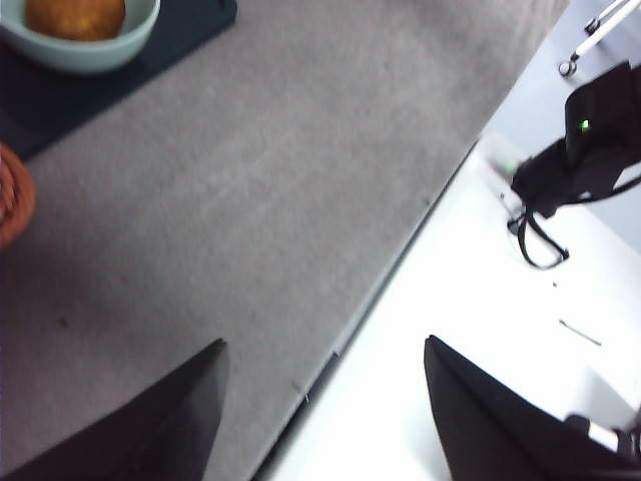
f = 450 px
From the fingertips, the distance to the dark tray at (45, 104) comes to 32 cm.
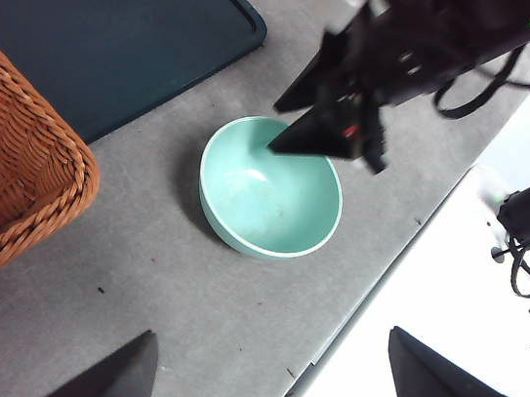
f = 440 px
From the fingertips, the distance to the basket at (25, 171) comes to 26 cm.
